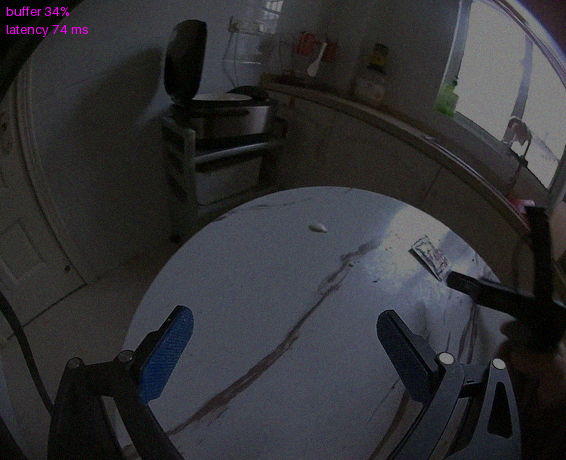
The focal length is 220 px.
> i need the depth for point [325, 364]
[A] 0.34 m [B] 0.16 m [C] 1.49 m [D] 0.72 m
B
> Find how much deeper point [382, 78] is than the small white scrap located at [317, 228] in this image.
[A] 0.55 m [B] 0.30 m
A
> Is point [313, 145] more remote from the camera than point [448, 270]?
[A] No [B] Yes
B
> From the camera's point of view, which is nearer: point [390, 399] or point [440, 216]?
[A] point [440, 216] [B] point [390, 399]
B
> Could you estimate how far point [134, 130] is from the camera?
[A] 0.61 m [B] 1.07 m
A
